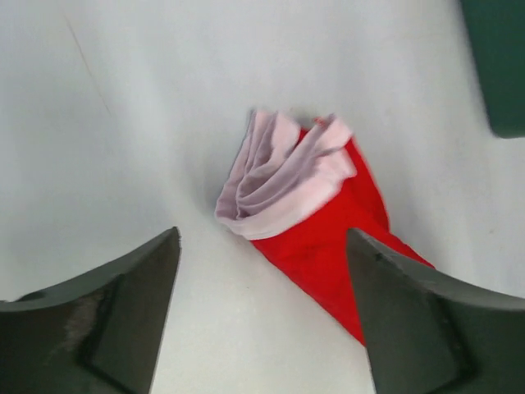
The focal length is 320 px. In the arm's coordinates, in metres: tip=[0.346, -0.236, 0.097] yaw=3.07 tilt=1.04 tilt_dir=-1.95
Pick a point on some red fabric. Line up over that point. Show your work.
Red fabric: pixel (308, 252)
Where the gripper would land: (205, 234)
Offset right in the image ≈ 0.065 m
Offset up in the image ≈ -0.013 m
Image right, in the arm's axes = (cos(yaw), sin(yaw)) = (cos(3.07), sin(3.07)) = (-0.997, 0.072)
Image up, in the arm's axes = (-sin(yaw), cos(yaw)) = (-0.072, -0.997)
Move = offset right × image right + offset up × image up = 0.065 × (-0.997, 0.072) + (-0.013) × (-0.072, -0.997) = (-0.064, 0.018) m
Goal = tip + move = (0.346, -0.236) + (-0.064, 0.018) = (0.282, -0.218) m
Distance to move = √((-0.064)² + 0.018²) = 0.066 m
Lined up already (within 0.02 m)? 0.066 ≥ 0.02, so no
